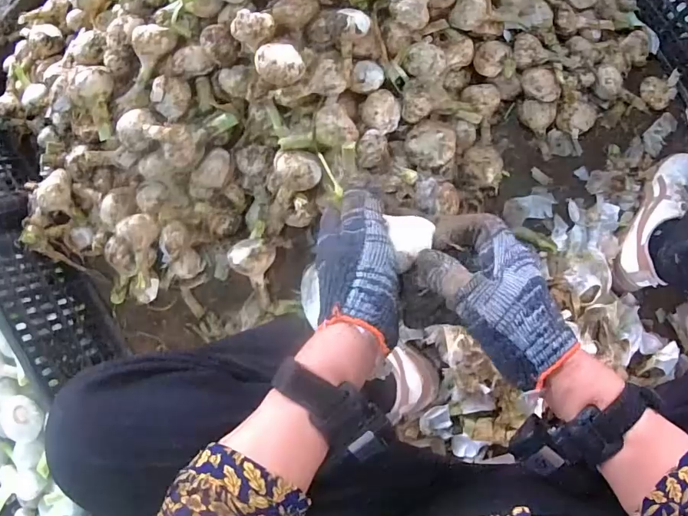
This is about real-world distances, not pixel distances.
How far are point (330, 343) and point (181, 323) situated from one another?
0.464 metres

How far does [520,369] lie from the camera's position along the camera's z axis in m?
0.273

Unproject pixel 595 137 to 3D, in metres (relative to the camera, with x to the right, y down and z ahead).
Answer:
(0.359, -0.186, 0.600)

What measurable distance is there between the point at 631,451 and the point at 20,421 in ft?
2.160

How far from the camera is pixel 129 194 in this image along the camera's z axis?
0.614 m

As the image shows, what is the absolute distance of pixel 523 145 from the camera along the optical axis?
2.022ft

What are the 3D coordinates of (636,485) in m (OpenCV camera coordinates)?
(0.187, 0.135, 0.230)

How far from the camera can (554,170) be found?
605 millimetres

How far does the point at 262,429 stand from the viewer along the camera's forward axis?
27.7cm

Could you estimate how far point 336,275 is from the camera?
310 mm

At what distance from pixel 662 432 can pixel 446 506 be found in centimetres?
18.4

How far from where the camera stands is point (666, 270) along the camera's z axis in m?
0.475

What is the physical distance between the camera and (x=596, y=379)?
0.828 ft

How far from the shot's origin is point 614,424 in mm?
242

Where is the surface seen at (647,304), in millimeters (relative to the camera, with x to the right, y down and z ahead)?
(469, 54, 621)
